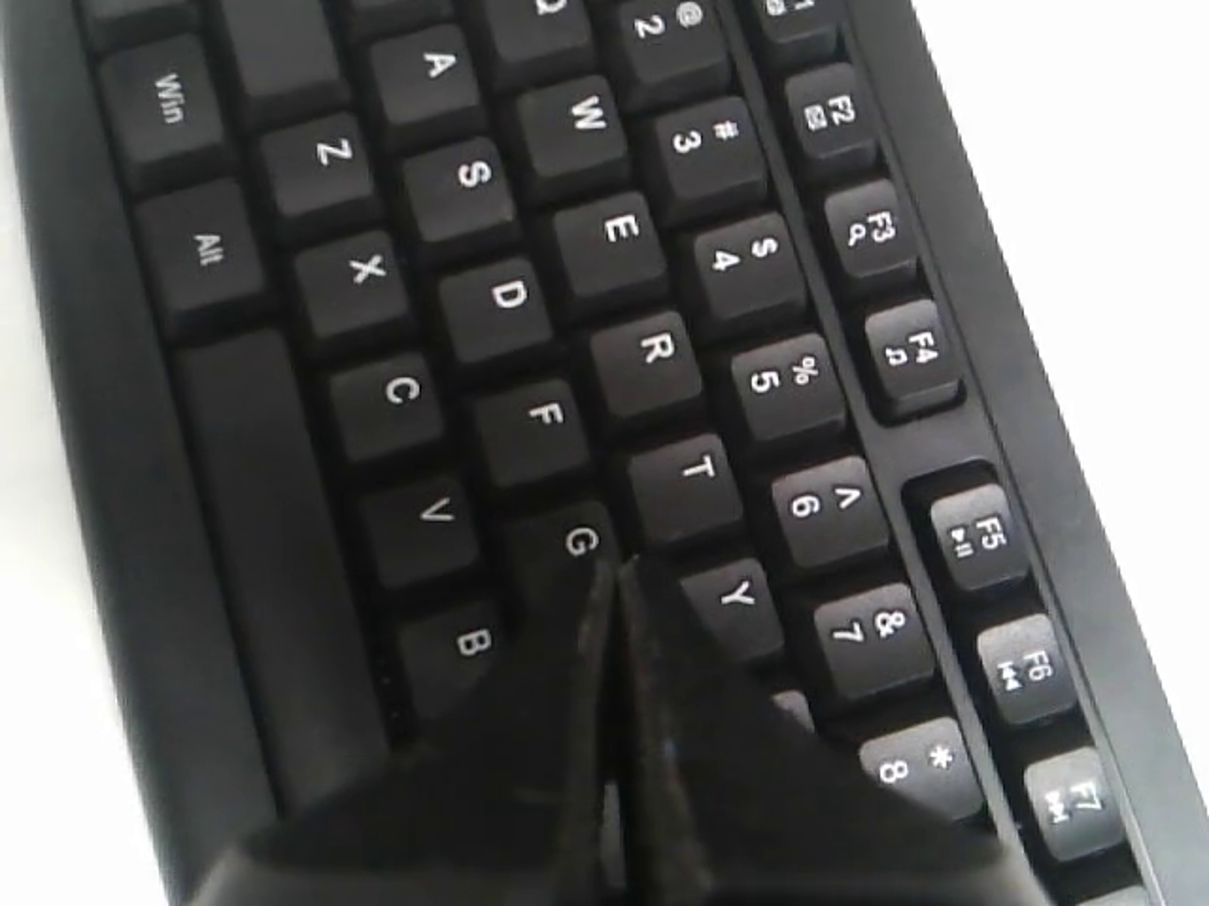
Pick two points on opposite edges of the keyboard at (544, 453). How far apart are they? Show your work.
True size ≈ 14.8 cm
Edges: (70, 453), (1072, 453)
Size in pixels = 1072 - 70 = 1002 px
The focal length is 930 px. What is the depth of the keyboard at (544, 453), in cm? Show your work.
Distance = focal length · true size / size in pixels = 930 · 14.8 / 1002 = 13.7 cm
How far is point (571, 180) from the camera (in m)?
0.14
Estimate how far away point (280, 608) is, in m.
0.13
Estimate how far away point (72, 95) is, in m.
0.14
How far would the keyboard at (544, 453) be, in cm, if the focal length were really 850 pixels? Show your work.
Distance = focal length · true size / size in pixels = 850 · 14.8 / 1002 = 12.6 cm
